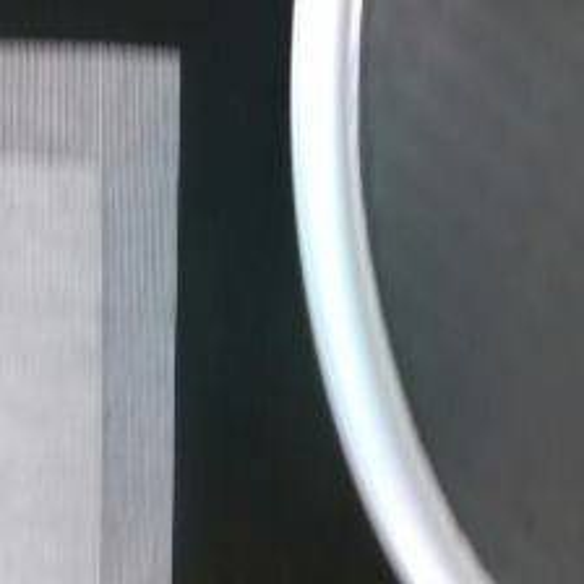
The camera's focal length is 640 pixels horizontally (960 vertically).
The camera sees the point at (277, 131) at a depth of 346 millimeters.
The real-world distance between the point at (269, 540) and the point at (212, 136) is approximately 154 millimeters.
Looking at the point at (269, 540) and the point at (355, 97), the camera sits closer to the point at (355, 97).
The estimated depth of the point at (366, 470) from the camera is 176 millimeters.
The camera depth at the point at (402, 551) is 175 millimeters.
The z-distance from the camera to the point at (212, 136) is 348 millimeters.
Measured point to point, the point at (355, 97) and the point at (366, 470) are 67 millimeters apart.
